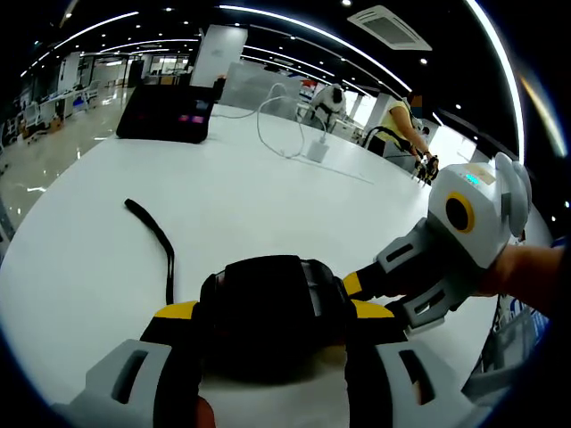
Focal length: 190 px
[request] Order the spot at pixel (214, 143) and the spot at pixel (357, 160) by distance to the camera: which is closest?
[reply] spot at pixel (214, 143)
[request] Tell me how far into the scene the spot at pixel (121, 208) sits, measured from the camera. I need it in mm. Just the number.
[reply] 177
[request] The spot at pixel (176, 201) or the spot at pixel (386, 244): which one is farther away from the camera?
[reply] spot at pixel (386, 244)
